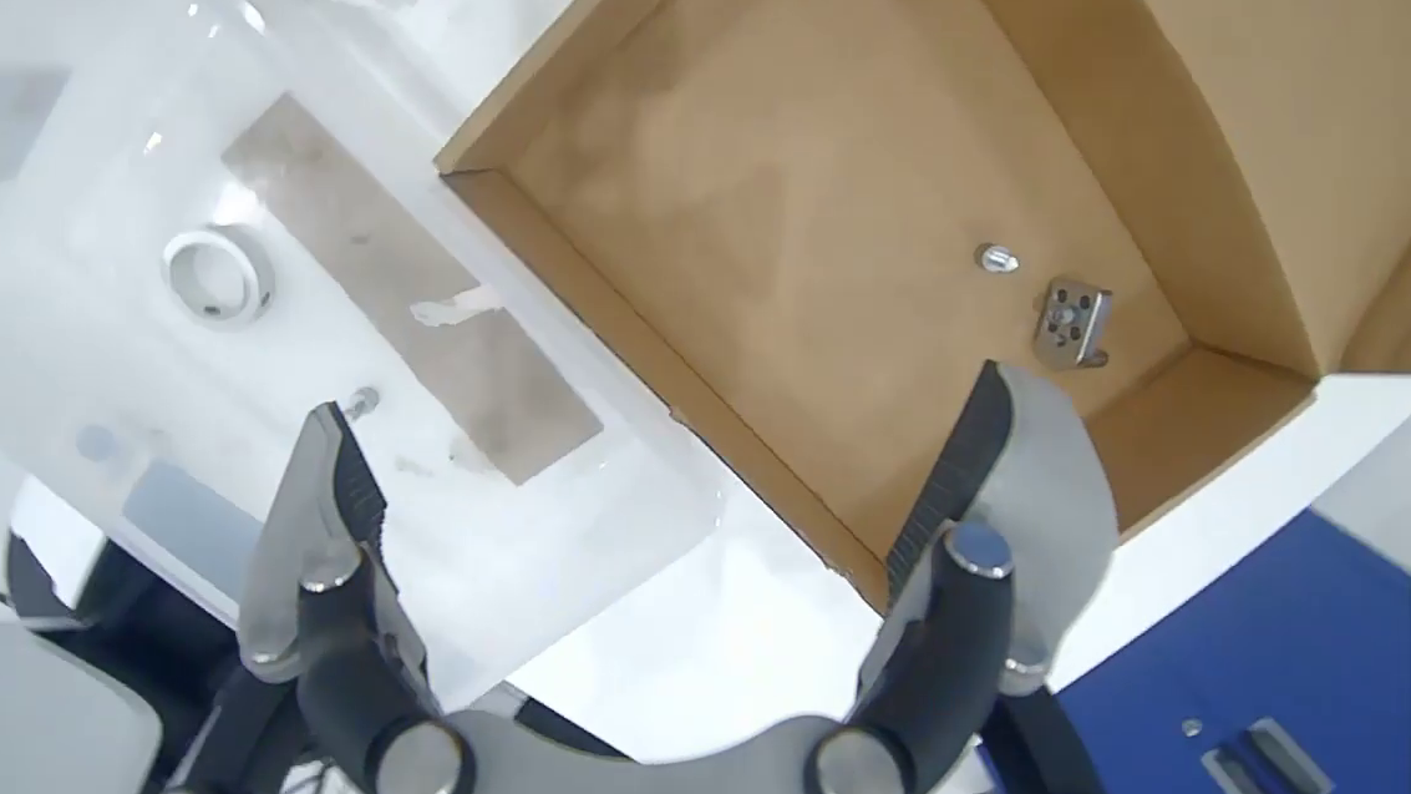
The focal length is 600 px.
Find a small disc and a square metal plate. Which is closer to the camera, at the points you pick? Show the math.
Small disc: at (94, 444), depth ~ 23.9 cm
Square metal plate: at (1075, 323), depth ~ 27.9 cm
Comparison: 23.9 < 27.9
Answer: small disc
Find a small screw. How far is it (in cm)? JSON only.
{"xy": [361, 398], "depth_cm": 30.9}
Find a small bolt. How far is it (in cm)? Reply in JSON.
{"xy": [1000, 259], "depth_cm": 28.1}
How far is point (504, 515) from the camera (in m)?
0.339
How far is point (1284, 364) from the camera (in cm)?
26.0
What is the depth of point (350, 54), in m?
0.251
